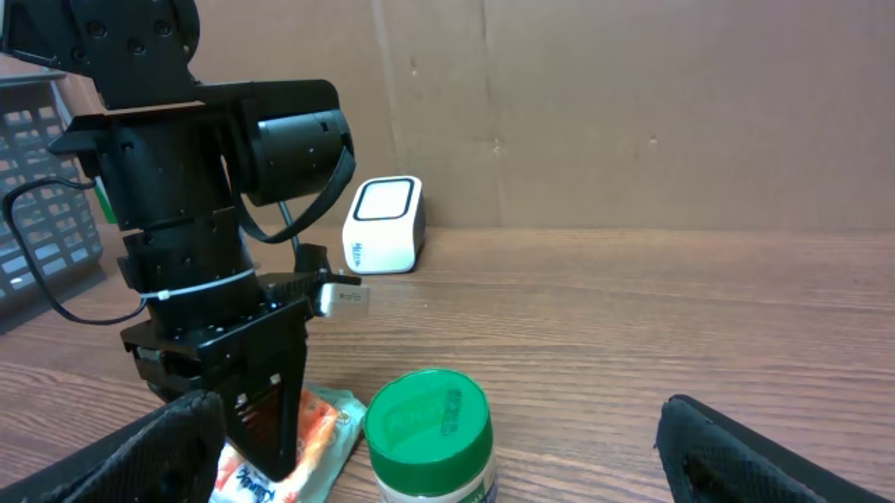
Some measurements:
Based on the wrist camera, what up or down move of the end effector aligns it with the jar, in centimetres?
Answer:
Offset is 10.4 centimetres down.
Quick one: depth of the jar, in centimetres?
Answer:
The camera is 22.3 centimetres from the jar.
